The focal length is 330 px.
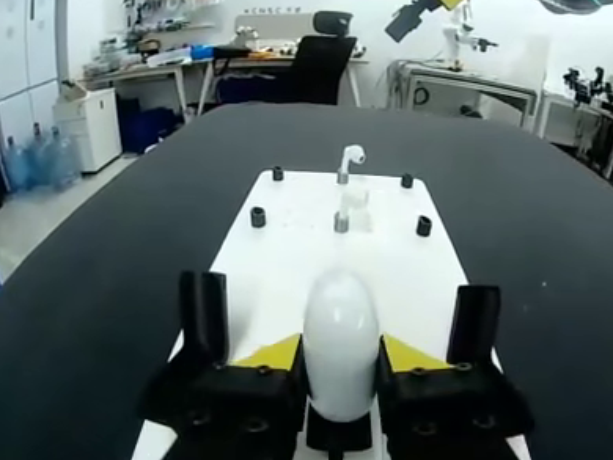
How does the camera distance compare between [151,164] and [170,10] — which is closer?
[151,164]

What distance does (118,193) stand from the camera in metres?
0.306

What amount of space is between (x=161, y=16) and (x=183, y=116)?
46.80 inches

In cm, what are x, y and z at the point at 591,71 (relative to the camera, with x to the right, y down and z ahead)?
(297.0, -167.0, 222.2)

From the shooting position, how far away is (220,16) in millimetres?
2575

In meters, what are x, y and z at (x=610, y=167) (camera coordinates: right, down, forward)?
(2.936, -0.578, 2.173)

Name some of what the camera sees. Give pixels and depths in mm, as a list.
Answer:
- white earbuds [354, 153]: 285 mm
- white earbud case [340, 316]: 107 mm

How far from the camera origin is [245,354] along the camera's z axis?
14.8 centimetres

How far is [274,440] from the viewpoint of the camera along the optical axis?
70 millimetres

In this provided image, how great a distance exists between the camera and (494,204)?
289 mm

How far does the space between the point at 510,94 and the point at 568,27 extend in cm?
155.9

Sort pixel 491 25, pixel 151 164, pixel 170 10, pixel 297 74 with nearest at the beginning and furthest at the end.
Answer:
pixel 151 164 < pixel 297 74 < pixel 491 25 < pixel 170 10

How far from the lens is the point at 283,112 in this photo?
1.917 ft

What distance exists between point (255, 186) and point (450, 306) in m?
0.197

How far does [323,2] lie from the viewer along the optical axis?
2449 mm

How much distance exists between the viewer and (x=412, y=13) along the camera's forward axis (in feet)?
0.895

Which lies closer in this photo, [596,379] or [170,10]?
[596,379]

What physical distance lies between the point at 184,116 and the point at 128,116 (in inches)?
22.06
